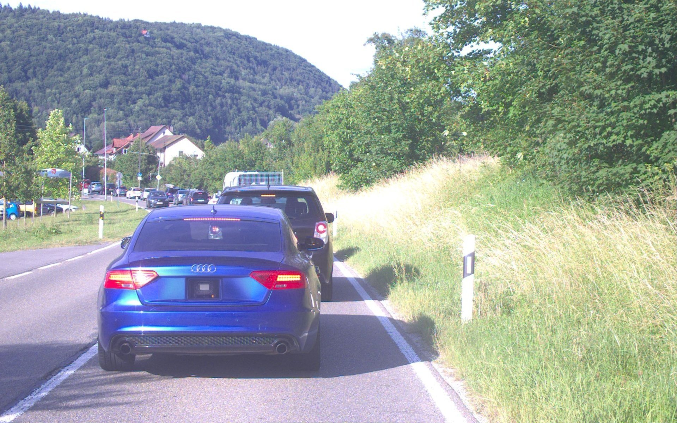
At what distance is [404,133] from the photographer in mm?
60566

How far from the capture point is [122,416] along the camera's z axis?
8.18 metres

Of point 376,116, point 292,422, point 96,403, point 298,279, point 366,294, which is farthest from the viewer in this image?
point 376,116

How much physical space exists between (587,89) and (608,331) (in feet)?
46.3

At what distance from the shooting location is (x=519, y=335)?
11.3 metres

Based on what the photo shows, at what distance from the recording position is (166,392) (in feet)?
30.4

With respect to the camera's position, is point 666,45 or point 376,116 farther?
point 376,116

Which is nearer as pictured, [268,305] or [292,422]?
[292,422]

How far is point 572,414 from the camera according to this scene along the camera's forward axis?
7.35m

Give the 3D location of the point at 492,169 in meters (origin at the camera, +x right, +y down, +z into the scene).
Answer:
(5.35, -1.30, 41.31)

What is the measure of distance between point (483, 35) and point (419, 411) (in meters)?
23.3

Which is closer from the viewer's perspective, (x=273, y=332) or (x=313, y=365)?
(x=273, y=332)

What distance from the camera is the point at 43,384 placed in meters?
9.43

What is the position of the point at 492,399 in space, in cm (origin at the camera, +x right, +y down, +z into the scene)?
(112, 137, 866)

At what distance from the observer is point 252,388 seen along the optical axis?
9.34 metres

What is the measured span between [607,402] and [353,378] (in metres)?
2.80

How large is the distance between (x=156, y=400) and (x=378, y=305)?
25.0 feet

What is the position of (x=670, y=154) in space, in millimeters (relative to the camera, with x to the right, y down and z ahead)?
(5588, -870, 20206)

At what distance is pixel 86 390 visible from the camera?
9180mm

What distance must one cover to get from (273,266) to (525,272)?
7824 millimetres

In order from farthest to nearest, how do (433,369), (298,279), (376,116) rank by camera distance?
(376,116), (433,369), (298,279)

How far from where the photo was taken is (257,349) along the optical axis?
9073 mm

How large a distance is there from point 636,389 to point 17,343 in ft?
21.5
